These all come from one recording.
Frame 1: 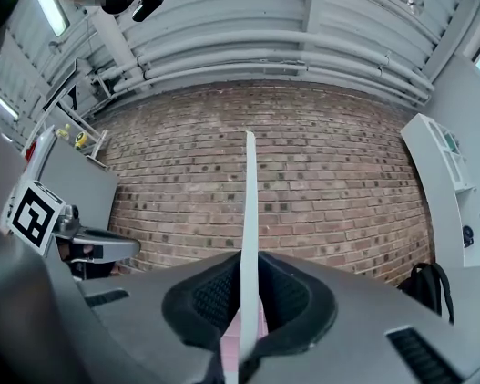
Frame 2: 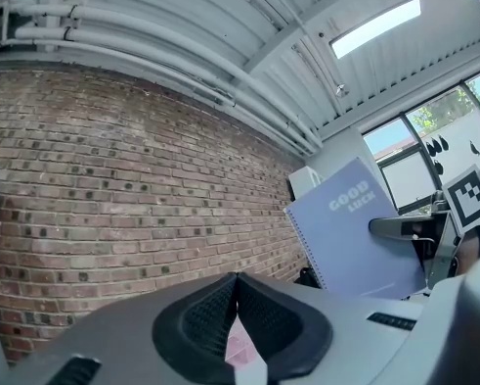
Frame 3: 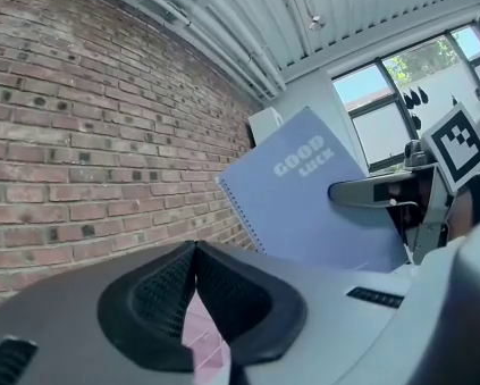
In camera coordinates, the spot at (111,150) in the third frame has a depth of 48.1cm.
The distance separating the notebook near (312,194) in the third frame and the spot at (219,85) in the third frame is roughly 155.6cm.
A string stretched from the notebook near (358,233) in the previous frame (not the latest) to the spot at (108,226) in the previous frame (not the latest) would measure 84.2cm.
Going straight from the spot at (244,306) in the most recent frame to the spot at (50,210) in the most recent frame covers 55.0cm.
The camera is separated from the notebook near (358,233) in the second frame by 21.8cm.
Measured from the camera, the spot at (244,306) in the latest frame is 7.9cm away.
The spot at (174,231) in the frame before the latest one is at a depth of 71.0cm.
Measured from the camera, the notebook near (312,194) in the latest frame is 24.7cm away.
